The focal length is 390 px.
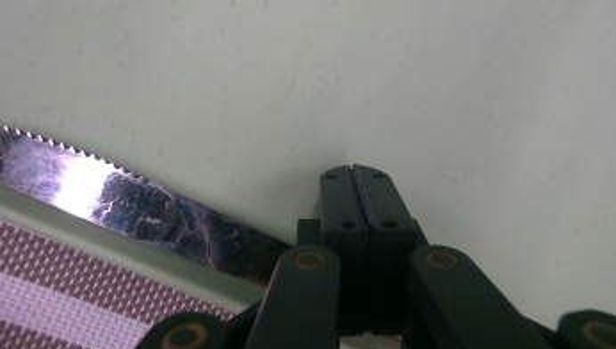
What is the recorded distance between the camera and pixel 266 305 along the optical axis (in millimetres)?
59

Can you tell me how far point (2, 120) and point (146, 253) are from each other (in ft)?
0.164

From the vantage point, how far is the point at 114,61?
0.344ft

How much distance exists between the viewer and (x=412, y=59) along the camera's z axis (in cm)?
12.0

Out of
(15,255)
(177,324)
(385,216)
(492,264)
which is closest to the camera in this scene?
(177,324)

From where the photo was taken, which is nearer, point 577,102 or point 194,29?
point 194,29

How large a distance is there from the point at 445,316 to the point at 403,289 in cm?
2.1

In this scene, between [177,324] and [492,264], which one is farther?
[492,264]

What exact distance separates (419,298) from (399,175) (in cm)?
5.9

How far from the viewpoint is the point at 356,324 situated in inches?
3.11

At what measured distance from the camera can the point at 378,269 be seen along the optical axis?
7.6cm

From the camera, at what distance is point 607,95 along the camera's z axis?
5.26 inches

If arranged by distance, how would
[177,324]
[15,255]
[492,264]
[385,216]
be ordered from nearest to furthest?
[177,324]
[385,216]
[15,255]
[492,264]

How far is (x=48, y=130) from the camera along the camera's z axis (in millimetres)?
102

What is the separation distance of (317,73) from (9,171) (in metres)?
0.086

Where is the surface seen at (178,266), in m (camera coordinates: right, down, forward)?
(-0.036, 0.025, 0.108)

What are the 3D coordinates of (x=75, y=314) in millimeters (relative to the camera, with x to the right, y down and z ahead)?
(-62, 37, 105)

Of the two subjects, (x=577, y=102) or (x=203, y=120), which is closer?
(x=203, y=120)

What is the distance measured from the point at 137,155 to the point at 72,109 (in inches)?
0.80

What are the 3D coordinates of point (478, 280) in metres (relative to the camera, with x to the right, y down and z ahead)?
(0.029, 0.018, 0.064)

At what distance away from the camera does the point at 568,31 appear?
131 millimetres

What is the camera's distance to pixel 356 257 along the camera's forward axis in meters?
0.076
